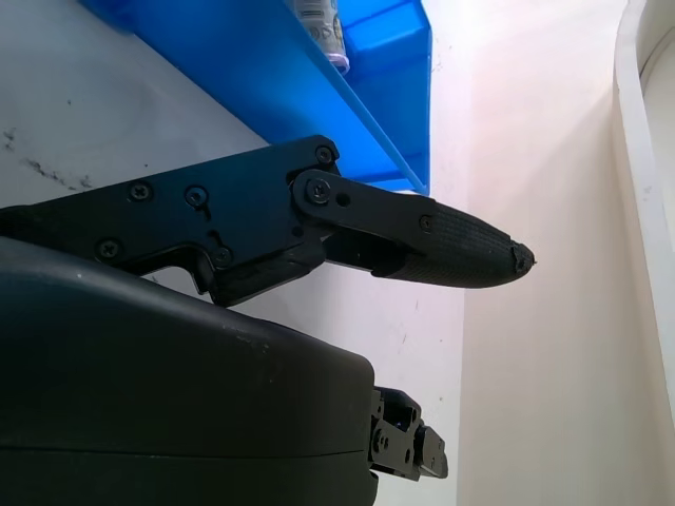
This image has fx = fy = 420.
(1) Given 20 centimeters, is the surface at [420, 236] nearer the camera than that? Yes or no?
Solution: Yes
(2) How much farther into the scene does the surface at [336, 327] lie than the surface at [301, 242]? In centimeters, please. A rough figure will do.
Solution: 21 centimeters
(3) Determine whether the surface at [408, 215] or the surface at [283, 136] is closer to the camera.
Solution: The surface at [408, 215]
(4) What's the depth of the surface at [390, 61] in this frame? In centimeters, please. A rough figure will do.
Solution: 32 centimeters
